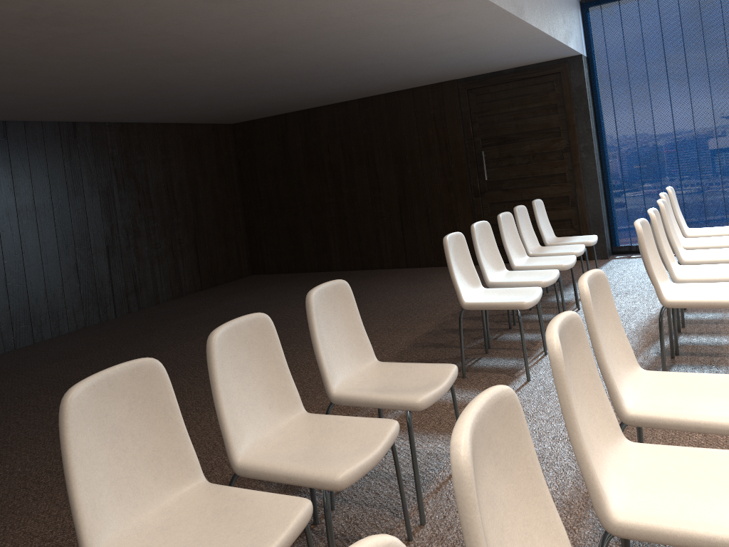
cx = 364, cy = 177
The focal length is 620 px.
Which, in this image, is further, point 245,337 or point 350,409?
point 350,409

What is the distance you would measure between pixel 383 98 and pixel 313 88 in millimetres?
1579

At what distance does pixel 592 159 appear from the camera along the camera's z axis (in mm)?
7438

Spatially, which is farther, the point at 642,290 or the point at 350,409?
the point at 642,290

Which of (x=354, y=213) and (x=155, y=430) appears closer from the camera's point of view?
(x=155, y=430)

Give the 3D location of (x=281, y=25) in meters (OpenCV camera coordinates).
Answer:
(-0.57, -1.04, 4.31)

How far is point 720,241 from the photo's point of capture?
16.7 feet

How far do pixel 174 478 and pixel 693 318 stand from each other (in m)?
4.06

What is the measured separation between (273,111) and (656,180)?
204 inches

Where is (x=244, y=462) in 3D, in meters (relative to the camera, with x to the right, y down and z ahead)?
(-0.40, 0.94, 2.06)

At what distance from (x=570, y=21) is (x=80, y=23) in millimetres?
5263

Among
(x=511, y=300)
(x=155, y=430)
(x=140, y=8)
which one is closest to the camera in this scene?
(x=155, y=430)

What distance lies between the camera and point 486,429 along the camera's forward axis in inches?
48.1

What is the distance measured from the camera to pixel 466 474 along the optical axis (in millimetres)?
1039

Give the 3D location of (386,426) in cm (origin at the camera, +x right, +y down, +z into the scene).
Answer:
(8, 88, 221)

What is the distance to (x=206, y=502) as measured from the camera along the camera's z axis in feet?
6.07

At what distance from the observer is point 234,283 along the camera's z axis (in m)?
9.36

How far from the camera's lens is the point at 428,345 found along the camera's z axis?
481 cm

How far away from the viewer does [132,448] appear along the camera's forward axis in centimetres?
185

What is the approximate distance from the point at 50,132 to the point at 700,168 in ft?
24.5

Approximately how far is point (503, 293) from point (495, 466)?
9.95 ft

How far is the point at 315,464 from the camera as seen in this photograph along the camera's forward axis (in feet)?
6.53

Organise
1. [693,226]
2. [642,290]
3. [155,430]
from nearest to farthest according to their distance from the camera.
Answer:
[155,430], [642,290], [693,226]
